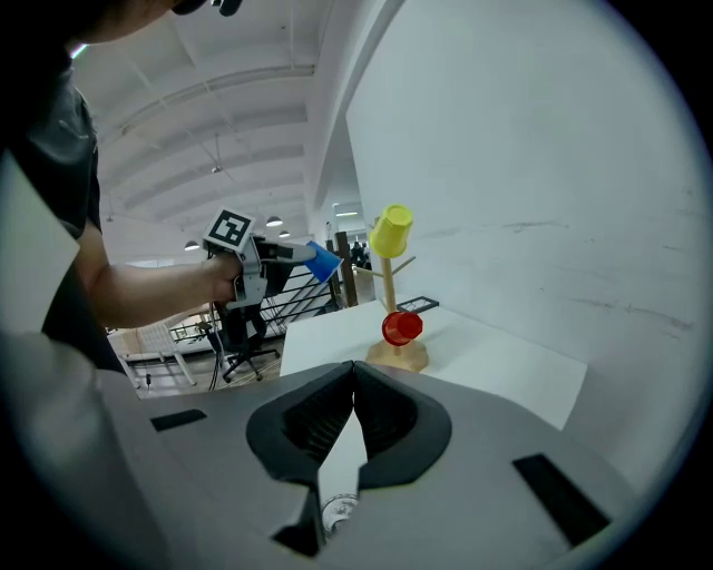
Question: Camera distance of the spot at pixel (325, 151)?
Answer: 62.1 in

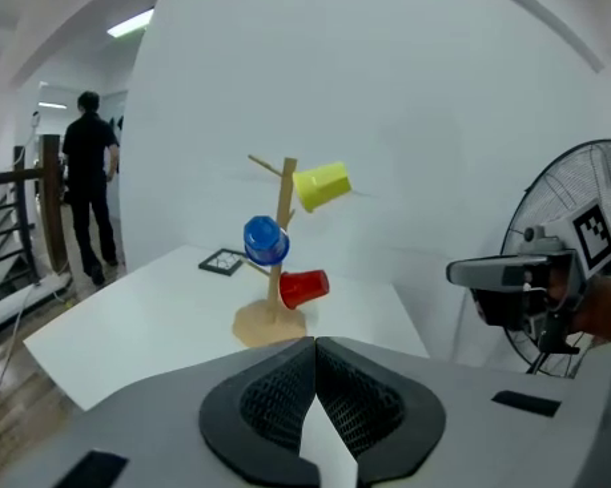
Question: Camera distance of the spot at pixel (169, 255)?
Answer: 24.3 in

